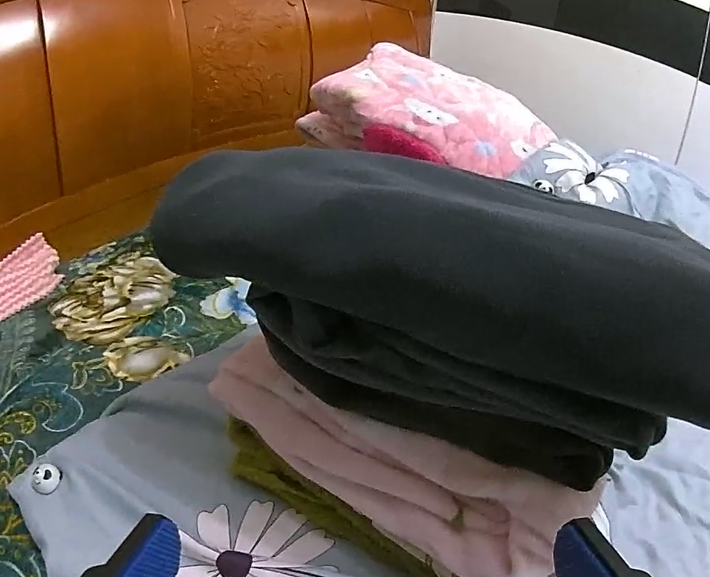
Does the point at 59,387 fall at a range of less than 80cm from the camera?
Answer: Yes
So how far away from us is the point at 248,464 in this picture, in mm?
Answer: The depth is 348mm.
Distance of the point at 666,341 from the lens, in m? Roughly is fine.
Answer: Around 0.16m.
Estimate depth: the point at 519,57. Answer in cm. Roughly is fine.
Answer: Around 161cm.
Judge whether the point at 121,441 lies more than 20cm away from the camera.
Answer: Yes
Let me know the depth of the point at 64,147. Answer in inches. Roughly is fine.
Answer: 26in.
